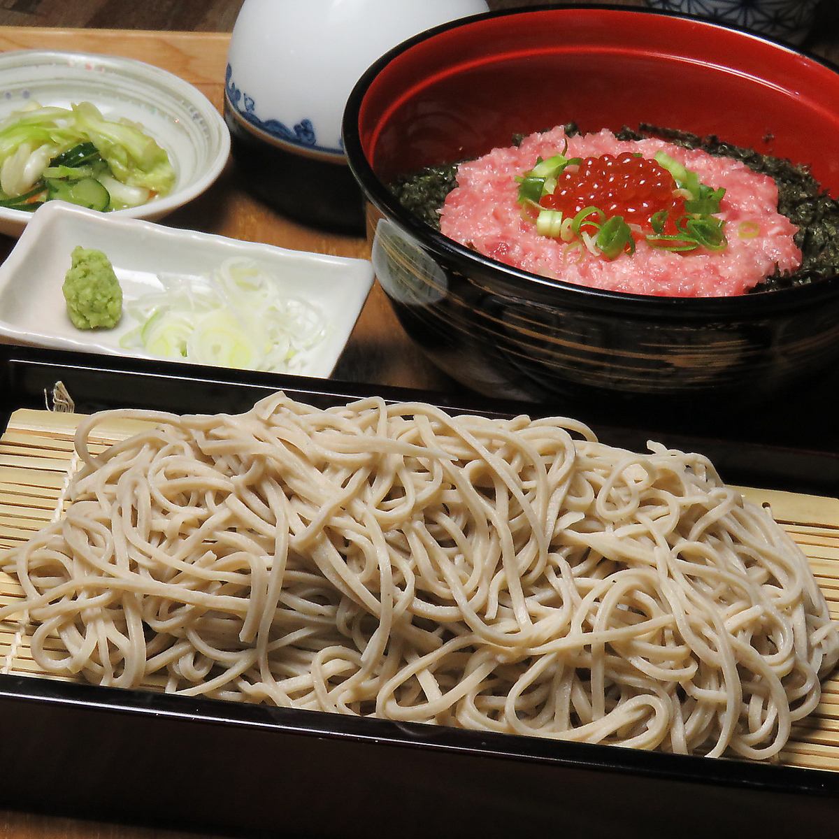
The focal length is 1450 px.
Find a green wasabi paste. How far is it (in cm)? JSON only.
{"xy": [92, 291], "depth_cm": 42.2}
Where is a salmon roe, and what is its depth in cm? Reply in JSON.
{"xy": [618, 189], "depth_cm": 41.4}
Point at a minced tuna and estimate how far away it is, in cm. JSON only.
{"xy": [647, 266], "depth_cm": 40.3}
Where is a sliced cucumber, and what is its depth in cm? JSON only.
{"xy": [80, 192], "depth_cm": 47.5}
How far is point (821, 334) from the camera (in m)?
0.374
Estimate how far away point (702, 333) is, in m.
0.363
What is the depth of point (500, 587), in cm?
33.9
